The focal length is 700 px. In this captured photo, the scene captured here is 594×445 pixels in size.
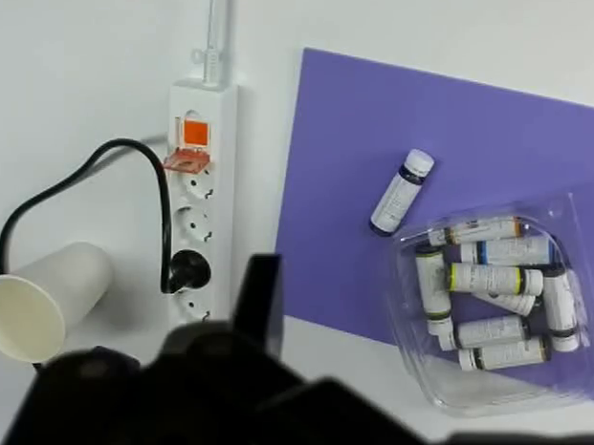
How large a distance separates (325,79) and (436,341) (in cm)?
26.2

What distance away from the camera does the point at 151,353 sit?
30.21 inches

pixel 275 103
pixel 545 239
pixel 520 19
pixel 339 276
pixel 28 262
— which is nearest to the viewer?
pixel 520 19

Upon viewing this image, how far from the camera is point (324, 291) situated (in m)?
0.678

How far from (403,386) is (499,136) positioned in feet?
0.900

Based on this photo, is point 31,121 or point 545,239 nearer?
point 545,239

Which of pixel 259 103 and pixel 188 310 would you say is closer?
pixel 259 103

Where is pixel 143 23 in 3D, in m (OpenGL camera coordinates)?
(-0.134, 0.174, -0.618)

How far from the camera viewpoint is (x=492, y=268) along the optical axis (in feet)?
1.910

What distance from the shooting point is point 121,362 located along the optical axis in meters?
0.113

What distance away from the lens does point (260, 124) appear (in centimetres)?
62.7

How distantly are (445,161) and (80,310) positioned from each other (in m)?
0.367

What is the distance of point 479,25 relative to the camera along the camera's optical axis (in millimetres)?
540

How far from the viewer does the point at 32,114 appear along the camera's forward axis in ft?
2.256

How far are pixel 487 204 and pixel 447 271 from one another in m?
0.068

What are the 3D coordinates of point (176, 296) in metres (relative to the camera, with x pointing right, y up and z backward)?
(-0.118, -0.073, -0.704)

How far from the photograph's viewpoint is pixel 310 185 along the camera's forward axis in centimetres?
63.7
